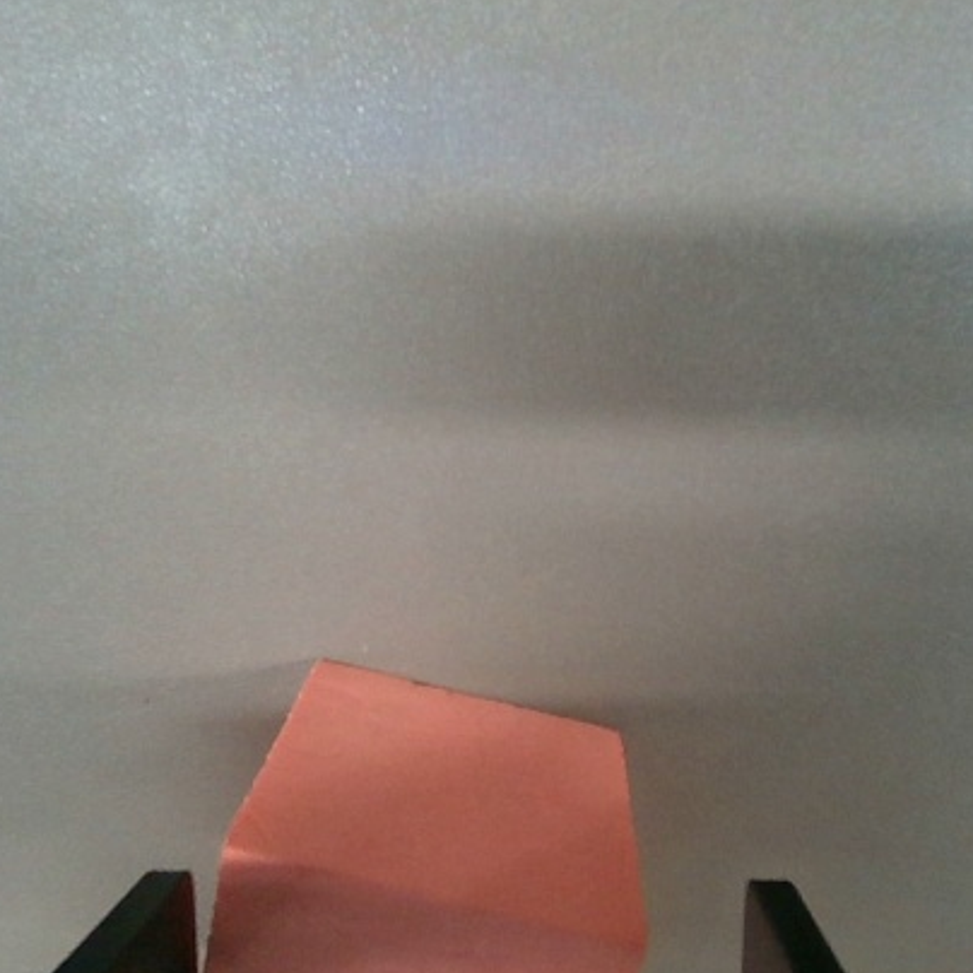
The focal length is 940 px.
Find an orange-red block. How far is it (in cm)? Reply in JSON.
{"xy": [429, 947], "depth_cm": 13.1}
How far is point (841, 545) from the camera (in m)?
0.17
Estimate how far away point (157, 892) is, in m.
0.14
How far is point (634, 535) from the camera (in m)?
0.17
